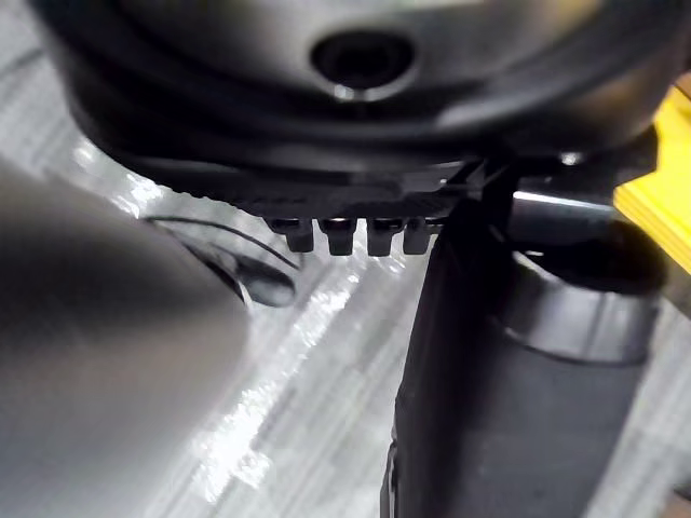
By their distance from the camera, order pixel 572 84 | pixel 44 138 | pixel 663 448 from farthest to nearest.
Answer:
pixel 663 448 → pixel 44 138 → pixel 572 84

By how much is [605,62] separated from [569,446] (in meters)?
0.049

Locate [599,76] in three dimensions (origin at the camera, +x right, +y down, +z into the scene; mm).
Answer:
(27, -23, 36)

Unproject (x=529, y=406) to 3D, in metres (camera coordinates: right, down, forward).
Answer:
(0.024, 0.018, 0.045)

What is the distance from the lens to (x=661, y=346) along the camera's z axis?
77.7 cm

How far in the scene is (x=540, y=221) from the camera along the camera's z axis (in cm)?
4.6

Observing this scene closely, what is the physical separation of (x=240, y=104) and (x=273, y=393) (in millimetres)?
639

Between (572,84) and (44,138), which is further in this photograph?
(44,138)

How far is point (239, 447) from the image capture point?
2.017 feet

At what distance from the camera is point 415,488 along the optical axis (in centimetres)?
6.4

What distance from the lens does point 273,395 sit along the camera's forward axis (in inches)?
24.23

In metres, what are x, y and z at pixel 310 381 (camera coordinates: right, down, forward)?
(-0.097, 0.203, 0.628)

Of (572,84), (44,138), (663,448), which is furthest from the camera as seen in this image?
(663,448)

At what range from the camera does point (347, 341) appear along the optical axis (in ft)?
2.074

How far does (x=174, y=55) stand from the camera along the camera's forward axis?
0.040 m

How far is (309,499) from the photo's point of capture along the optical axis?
654 millimetres

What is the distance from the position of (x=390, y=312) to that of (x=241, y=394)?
31.9cm

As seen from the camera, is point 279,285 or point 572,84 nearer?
point 572,84

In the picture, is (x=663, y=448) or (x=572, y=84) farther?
(x=663, y=448)

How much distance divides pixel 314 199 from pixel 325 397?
24.63 inches

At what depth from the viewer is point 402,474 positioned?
2.80 inches

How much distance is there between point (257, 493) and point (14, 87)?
0.834 m
